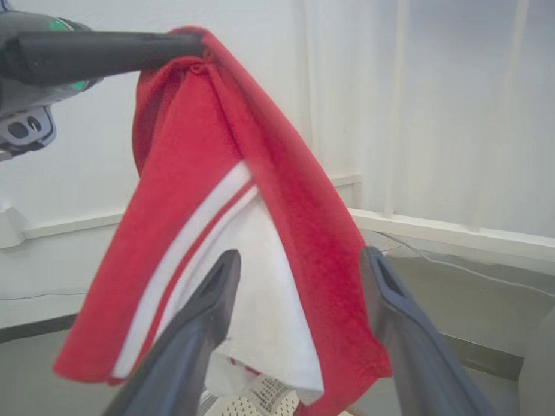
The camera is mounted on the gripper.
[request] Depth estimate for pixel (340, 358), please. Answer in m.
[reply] 0.147 m
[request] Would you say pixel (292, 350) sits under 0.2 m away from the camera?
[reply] yes
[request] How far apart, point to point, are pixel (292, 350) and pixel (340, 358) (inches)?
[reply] 1.1 in
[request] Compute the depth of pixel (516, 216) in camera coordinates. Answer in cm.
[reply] 81.1 cm
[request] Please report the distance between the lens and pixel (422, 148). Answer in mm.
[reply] 918 mm
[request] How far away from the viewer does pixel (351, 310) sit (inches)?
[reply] 6.0 in
